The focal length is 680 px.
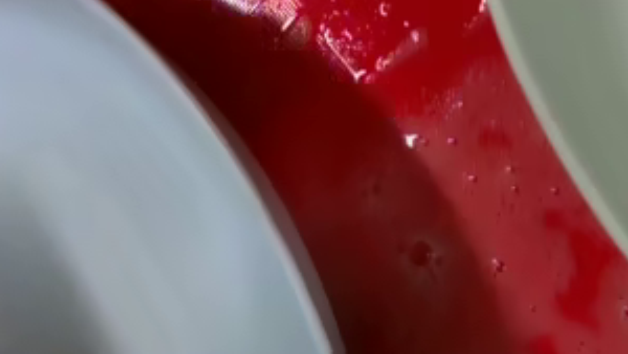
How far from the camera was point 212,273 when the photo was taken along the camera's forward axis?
0.394 feet

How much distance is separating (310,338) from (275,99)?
3.9 centimetres

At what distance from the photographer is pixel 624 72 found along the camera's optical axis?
0.078 meters

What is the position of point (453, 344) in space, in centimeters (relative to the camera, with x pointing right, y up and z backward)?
(2.2, -2.6, -10.3)

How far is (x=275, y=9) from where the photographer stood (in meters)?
0.110

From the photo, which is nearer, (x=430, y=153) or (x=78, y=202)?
(x=430, y=153)

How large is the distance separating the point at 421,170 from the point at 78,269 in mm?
72

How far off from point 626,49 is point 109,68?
85 mm

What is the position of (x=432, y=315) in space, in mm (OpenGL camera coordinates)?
(19, -21, -104)

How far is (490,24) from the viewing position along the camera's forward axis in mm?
96

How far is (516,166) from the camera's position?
96 millimetres

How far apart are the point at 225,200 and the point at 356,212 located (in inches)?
0.91

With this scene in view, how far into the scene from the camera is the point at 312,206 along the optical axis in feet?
0.365

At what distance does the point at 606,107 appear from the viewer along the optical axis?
76 mm

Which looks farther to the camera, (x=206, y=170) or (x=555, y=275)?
(x=206, y=170)

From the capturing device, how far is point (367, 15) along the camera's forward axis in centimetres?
10.4

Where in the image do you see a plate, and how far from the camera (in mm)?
(7,298), 143 mm
